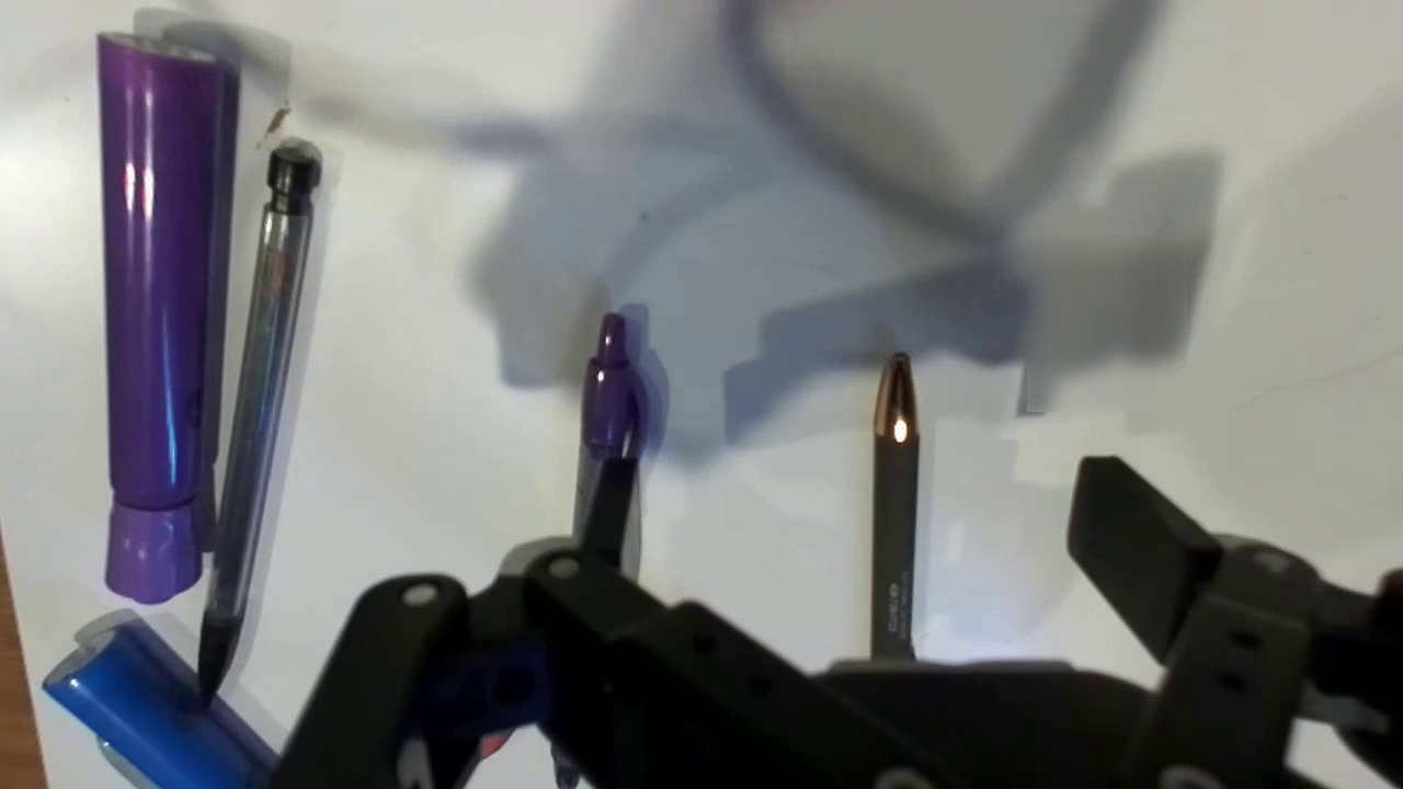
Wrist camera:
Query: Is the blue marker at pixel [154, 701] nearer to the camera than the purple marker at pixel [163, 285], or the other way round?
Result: the purple marker
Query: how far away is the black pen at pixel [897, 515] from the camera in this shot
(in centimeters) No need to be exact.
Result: 21 cm
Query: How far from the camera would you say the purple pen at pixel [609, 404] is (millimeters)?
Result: 186 mm
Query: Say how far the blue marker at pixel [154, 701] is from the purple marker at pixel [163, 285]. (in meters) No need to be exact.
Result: 0.11 m
